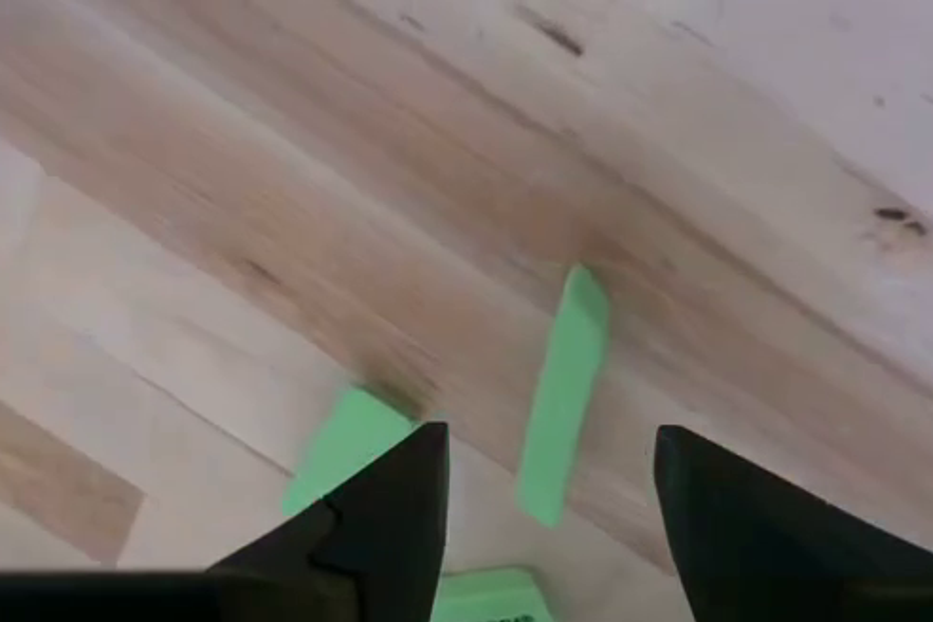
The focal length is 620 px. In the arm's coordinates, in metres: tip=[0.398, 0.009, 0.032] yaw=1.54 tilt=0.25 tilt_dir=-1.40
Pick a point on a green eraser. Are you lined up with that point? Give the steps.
Green eraser: pixel (581, 321)
Where the gripper would land: (575, 374)
Gap right in the image: about 0.001 m
Gap up in the image: about 0.012 m
Image right, in the arm's axes = (cos(yaw), sin(yaw)) = (cos(1.54), sin(1.54)) = (0.031, 1.000)
Image up, in the arm's axes = (-sin(yaw), cos(yaw)) = (-1.000, 0.031)
Move = gap right * image right + gap up * image up = 0.001 * (0.031, 1.000) + 0.012 * (-1.000, 0.031) = (-0.012, 0.001) m
Target = tip + move = (0.398, 0.009) + (-0.012, 0.001) = (0.386, 0.010) m
Distance to move = sqrt((-0.012)^2 + 0.001^2) = 0.012 m
Lined up (within 0.02 m)? 0.012 < 0.02, so yes
